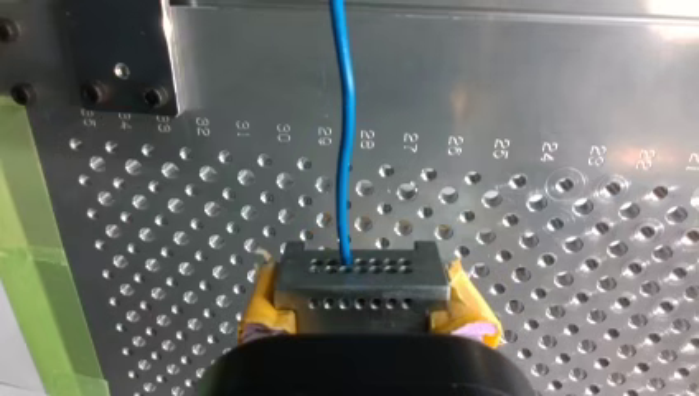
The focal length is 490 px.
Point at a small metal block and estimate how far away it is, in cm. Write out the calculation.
Position in the image: (375, 296)
Opposite edges: (276, 287), (447, 287)
Span in the image = 447 - 276 = 171 px
Real span ~ 4.1 cm
Depth = focal length * real span / span in the image = 490 * 4.1 / 171 = 11.7 cm
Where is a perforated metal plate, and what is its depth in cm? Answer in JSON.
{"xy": [528, 155], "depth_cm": 22.0}
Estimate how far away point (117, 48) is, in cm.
22.4
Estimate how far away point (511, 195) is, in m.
0.230
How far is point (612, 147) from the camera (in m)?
0.213
